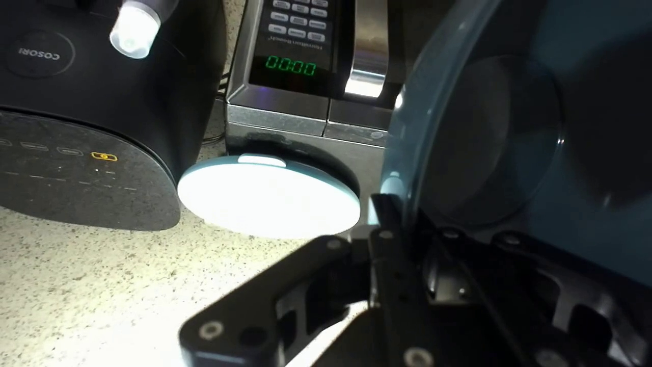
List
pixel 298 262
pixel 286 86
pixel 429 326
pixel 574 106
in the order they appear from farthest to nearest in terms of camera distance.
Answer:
pixel 286 86 > pixel 574 106 > pixel 298 262 > pixel 429 326

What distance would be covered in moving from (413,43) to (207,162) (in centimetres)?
24.3

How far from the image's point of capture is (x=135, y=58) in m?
0.390

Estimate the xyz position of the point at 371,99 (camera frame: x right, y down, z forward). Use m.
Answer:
(0.039, -0.076, 0.337)

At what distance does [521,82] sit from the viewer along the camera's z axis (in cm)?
20.3

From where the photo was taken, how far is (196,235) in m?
0.610

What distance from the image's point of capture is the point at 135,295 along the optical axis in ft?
1.806

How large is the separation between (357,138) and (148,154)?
0.214 meters

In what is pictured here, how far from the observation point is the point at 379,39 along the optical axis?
328mm

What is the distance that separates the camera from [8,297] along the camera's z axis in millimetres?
510

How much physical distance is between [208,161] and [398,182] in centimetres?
28.4

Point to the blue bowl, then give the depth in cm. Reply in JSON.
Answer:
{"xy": [530, 133], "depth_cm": 21.8}

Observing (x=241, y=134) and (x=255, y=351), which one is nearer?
(x=255, y=351)

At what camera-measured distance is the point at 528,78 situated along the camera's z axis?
203 millimetres

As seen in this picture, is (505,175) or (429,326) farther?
(505,175)

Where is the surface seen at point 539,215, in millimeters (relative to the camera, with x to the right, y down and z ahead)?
(130, 19, 231)

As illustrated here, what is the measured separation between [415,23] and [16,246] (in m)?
0.617

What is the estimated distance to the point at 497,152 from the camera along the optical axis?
219 mm
